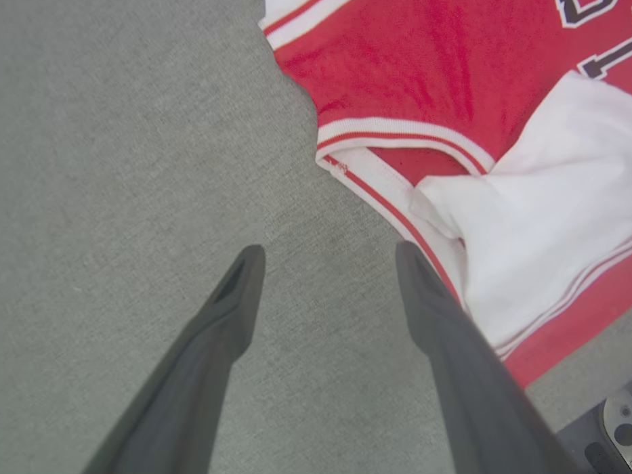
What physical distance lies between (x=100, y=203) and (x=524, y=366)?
0.272 m

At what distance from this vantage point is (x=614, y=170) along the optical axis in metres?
0.146

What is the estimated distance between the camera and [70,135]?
0.733 ft

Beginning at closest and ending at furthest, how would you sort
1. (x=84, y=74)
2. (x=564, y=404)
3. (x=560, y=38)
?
(x=560, y=38)
(x=564, y=404)
(x=84, y=74)

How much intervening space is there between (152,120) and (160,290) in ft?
0.340

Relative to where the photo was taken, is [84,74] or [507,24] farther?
[84,74]

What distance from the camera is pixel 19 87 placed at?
0.780ft

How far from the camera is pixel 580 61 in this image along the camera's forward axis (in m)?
0.162

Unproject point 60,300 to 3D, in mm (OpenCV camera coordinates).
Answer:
(-161, 41, 222)

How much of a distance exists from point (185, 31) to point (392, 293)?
20.5 cm

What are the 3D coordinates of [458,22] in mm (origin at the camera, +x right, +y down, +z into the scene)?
(78, -118, 170)

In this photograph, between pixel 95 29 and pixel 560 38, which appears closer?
pixel 560 38

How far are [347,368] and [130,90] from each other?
0.712ft

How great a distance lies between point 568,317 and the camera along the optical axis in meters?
0.168

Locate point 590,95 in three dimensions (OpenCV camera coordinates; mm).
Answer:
(137, -71, 148)

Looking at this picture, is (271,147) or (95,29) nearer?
(271,147)

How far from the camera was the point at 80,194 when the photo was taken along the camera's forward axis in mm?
220

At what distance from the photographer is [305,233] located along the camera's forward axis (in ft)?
0.626

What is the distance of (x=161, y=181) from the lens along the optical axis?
20.7 centimetres

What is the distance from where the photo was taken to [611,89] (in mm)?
146

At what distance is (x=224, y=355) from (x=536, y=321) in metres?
0.153

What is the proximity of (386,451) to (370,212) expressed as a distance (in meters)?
0.141

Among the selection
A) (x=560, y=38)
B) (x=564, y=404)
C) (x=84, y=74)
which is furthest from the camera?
(x=84, y=74)
